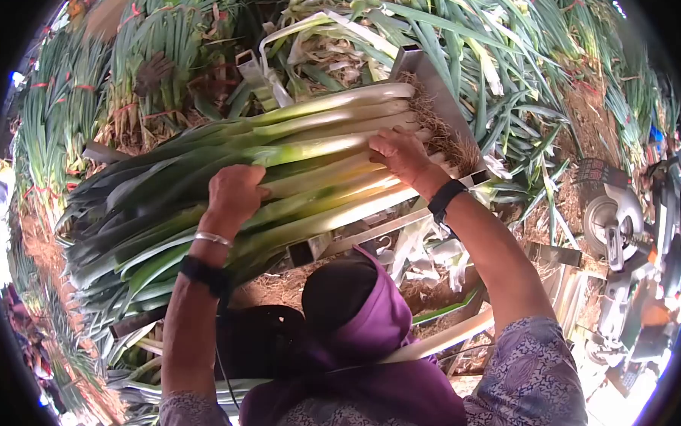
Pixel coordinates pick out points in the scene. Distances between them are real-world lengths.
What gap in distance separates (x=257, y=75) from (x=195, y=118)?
1.636 feet

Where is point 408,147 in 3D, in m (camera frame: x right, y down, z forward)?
(0.106, -0.103, 0.346)

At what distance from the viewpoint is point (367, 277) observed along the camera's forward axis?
0.867 ft

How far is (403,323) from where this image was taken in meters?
0.28

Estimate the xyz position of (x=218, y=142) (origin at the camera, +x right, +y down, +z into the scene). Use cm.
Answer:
(-23.0, -13.1, 37.9)

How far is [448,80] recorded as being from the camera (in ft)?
1.83

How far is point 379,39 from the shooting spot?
54.2 cm

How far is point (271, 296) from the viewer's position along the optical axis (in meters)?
0.68

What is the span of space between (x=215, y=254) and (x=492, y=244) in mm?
328

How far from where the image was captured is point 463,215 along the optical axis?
277mm

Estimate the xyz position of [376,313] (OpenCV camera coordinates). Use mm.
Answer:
(40, 116, 247)

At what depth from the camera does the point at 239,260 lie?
12.80 inches

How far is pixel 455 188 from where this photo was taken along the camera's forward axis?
0.30 meters

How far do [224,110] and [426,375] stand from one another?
0.87m

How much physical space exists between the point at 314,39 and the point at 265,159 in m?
0.56

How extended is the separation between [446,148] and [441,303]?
1.731 ft

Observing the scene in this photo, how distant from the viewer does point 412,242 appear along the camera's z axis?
63.8cm

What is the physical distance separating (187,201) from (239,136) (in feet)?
0.49
